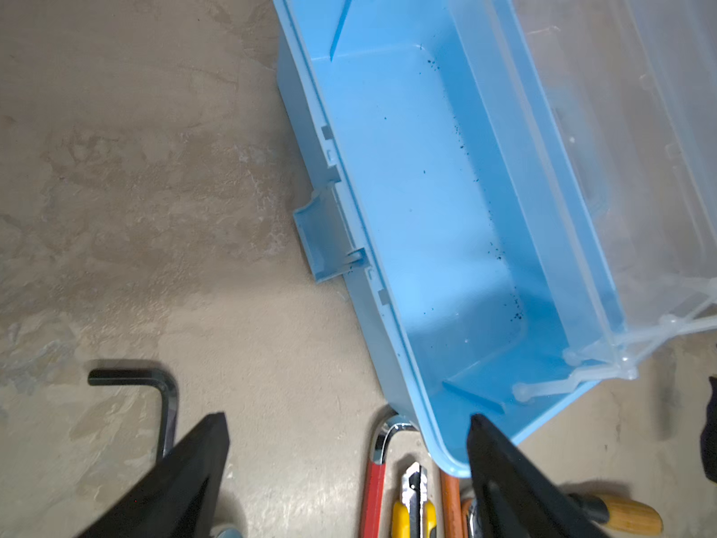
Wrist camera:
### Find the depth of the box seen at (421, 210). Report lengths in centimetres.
24.1 centimetres

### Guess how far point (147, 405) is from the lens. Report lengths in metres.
0.170 metres

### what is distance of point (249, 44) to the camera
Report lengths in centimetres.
21.0 centimetres

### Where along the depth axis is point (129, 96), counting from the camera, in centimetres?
18.1 centimetres

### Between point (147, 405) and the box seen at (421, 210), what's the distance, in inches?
8.6 inches

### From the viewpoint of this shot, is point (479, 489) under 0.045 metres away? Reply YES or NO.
NO

